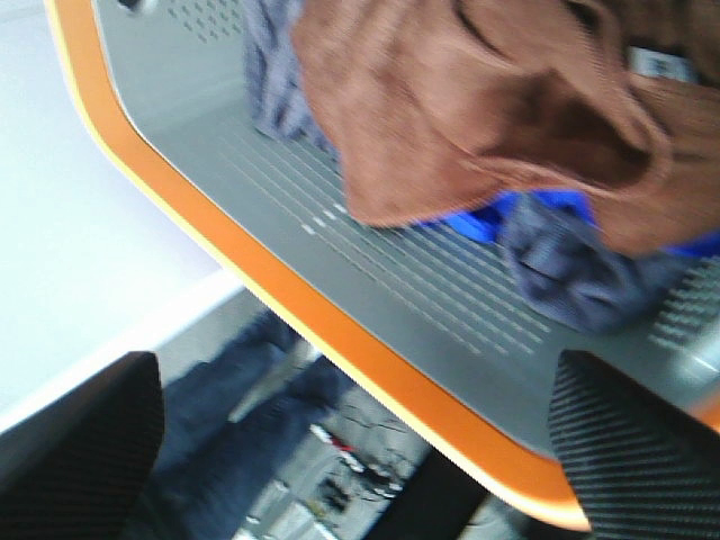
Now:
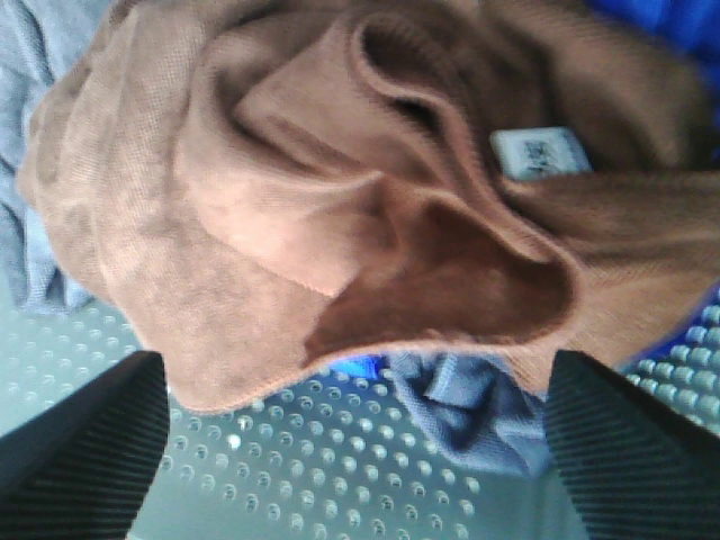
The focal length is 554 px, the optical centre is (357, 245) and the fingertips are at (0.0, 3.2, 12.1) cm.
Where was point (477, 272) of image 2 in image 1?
[591, 146]
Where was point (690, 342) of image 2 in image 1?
out of view
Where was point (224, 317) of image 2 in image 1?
[400, 157]
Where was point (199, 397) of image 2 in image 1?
[365, 209]
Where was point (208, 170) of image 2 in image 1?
[430, 36]
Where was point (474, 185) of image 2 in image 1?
[610, 71]
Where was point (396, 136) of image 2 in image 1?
[568, 29]
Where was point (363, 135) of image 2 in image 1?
[545, 27]
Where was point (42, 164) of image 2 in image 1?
[319, 12]
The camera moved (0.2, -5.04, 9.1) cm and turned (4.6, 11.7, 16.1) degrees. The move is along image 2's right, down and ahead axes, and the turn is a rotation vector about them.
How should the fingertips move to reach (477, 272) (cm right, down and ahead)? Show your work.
In image 1: (591, 146)
Lens distortion: small
With the camera's turn undone = (591, 146) rotated by (-4.6, -11.7, -16.1) degrees = (438, 154)
Disparity in y = 154 - 272 = -118 px
Pixels from centre = 154 - 245 = -91 px
Depth = (focal length · move down - pixels from centre · move ahead) / disparity = (554 · (-5.04) - (-91) · 9.1) / (-118) = (-2792.16 - (-828.1)) / (-118) = -1964.06 / (-118) = 16.6 cm
Right of the camera = (x - centre x) · depth / focal length = (477 - 357) · 16.6 / 554 = 3.6 cm
Down from the camera = (y - centre y) · depth / focal length = (272 - 245) · 16.6 / 554 = 0.8 cm
Offset = (right, down, depth) - fingertips = (3.6, 0.8, 16.6) - (0.0, 3.2, 12.1) = (3.6, -2.4, 4.5) cm
Between the fingers? no
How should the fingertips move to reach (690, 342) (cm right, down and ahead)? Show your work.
In image 1: out of view, so can't triangulate
Depth by eye ≈ 19.4 cm
Right of the camera ≈ 11.5 cm
Down from the camera ≈ 3.4 cm
Offset = (right, down, depth) - fingertips = (11.5, 3.4, 19.4) - (0.0, 3.2, 12.1) = (11.5, 0.2, 7.3) cm
Between the fingers? no
